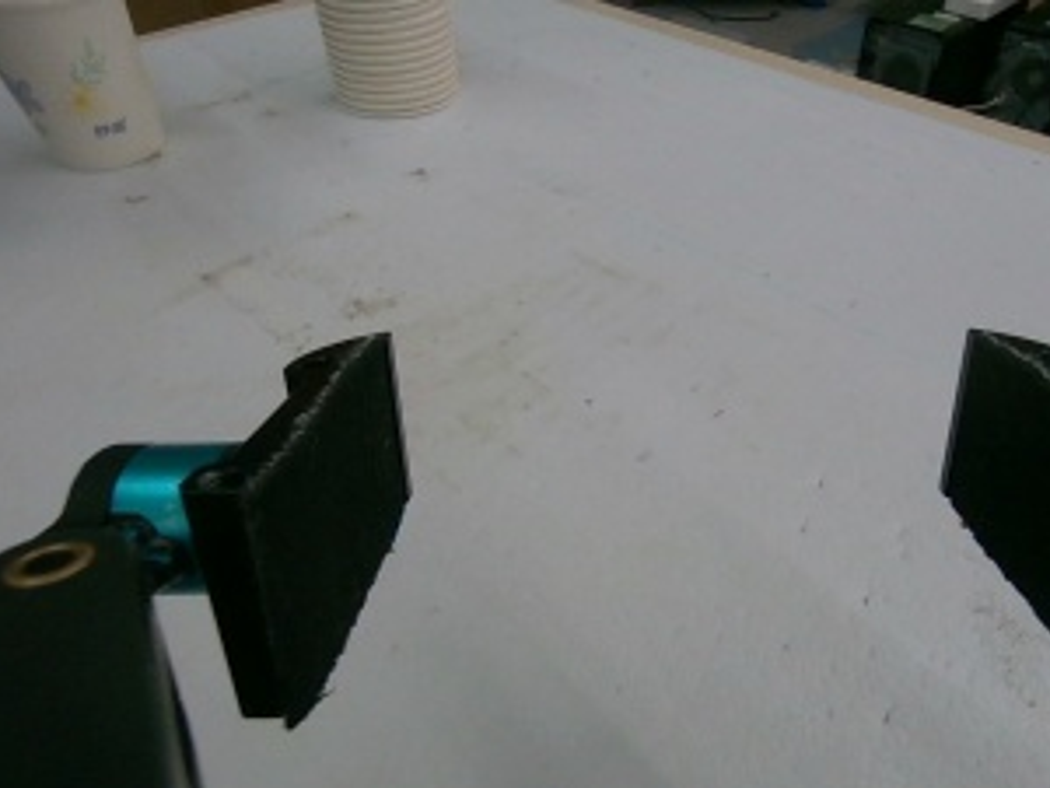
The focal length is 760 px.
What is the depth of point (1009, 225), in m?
0.347
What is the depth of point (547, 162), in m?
0.394
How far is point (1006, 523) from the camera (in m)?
0.096
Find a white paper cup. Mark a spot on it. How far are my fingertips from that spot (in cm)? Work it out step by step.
Where the fingertips would meet: pixel (675, 463), depth ≈ 11.2 cm
White paper cup: pixel (57, 43), depth ≈ 34.4 cm
Ahead = object depth - fingertip depth = 34.4 - 11.2 = 23.2 cm
Right of the fingertips ≈ -26.3 cm
Down from the fingertips ≈ -17.8 cm
Straight-line distance = √(ahead² + right² + down²) = √(23.2² + (-26.3)² + (-17.8)²) = 39.3 cm
